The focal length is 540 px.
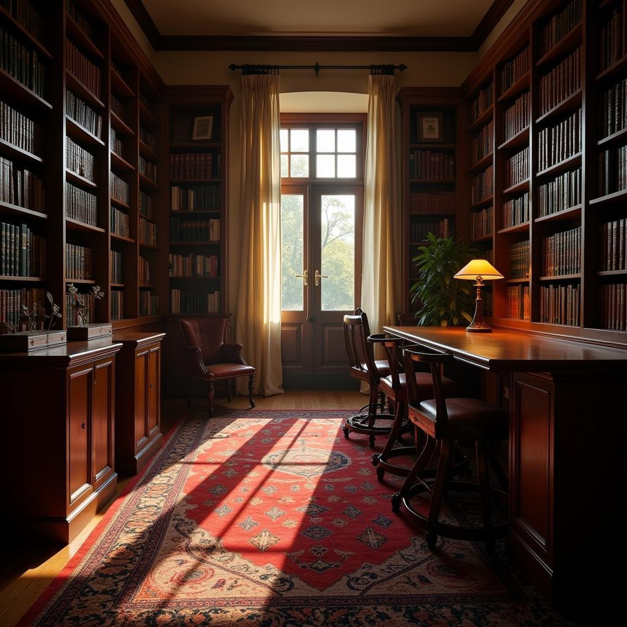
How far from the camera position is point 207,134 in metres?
6.05

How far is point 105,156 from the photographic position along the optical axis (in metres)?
4.34

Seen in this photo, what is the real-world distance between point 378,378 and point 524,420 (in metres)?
1.89

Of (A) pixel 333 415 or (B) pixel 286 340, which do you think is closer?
(A) pixel 333 415

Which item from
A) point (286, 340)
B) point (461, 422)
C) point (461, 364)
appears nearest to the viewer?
point (461, 422)

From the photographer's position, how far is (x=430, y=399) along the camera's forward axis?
3.12 meters

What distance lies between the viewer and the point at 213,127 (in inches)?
242

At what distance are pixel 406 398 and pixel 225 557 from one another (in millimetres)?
1449

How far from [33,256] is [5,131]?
0.75 metres

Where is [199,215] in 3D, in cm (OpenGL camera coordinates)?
(-129, 112, -618)

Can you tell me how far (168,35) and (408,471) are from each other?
5.31 meters

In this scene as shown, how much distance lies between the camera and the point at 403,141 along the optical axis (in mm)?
6027

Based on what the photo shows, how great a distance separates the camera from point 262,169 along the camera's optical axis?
6.09 meters

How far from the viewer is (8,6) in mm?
3025

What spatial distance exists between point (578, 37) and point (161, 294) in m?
4.45

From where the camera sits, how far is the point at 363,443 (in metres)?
4.23

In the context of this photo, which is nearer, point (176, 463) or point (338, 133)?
point (176, 463)

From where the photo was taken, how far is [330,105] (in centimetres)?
644

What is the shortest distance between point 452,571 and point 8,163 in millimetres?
3097

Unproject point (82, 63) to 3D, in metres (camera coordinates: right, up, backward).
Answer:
(-1.67, 1.81, -3.93)

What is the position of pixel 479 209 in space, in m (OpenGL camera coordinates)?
(1.79, 1.12, -5.87)

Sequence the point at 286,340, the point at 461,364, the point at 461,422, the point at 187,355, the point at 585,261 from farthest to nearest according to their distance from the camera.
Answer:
the point at 286,340 > the point at 187,355 > the point at 461,364 > the point at 585,261 > the point at 461,422

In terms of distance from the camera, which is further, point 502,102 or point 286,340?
point 286,340
